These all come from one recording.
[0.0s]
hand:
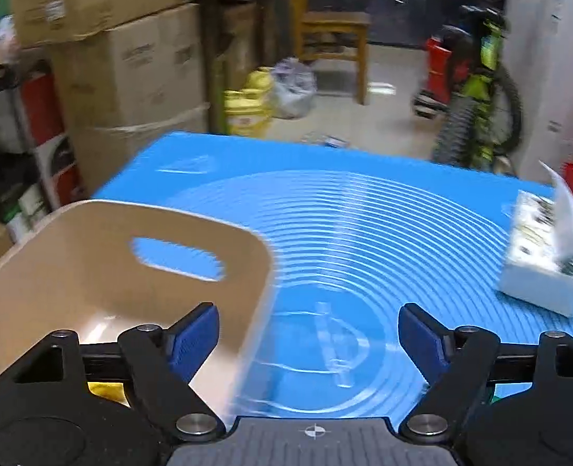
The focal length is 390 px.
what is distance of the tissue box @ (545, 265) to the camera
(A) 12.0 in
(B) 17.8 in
(A)
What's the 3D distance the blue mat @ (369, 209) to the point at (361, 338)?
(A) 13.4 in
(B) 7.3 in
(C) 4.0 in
(B)
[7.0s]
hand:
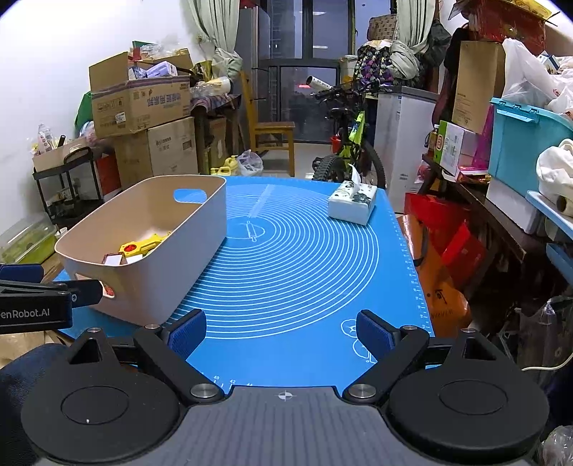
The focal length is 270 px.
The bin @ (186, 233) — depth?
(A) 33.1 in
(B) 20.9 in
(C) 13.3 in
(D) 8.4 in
(C)
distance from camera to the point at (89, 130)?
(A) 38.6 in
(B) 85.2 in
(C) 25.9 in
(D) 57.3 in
(A)
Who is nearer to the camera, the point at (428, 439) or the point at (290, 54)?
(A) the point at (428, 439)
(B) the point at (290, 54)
(A)
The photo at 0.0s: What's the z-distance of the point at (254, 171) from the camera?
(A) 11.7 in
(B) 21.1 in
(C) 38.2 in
(B)
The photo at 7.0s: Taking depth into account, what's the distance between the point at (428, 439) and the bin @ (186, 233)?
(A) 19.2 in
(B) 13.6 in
(B)
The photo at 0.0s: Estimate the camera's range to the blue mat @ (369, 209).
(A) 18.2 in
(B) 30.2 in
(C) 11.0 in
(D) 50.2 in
(A)
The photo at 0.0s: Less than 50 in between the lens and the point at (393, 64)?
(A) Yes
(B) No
(B)
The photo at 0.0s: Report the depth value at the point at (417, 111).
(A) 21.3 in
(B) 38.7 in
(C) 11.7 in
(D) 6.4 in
(B)
